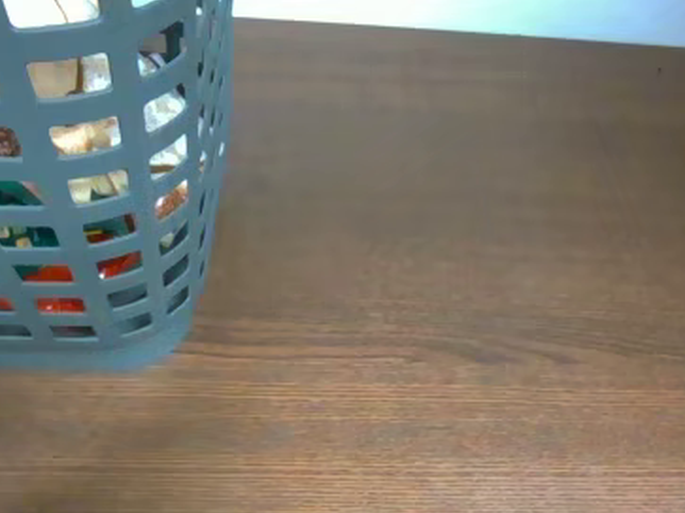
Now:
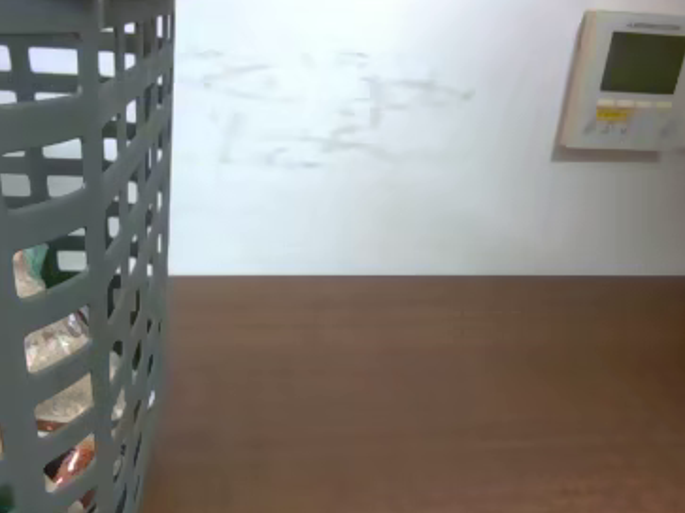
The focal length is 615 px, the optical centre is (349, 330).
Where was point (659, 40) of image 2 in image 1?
out of view
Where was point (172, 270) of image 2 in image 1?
[229, 10]
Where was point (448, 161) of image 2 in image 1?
out of view
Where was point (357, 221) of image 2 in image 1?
out of view
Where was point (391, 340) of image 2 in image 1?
[438, 103]
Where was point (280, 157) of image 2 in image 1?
out of view
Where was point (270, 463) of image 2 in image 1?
[316, 210]
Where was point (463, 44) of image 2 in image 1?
out of view
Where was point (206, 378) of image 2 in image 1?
[262, 128]
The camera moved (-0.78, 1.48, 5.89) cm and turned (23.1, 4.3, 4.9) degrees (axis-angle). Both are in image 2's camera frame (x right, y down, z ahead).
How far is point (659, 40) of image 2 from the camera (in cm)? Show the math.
Same point in image 1: out of view, so can't triangulate
Estimated depth ≈ 56.7 cm
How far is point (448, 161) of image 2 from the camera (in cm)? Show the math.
Same point in image 1: out of view, so can't triangulate
Estimated depth ≈ 60.2 cm
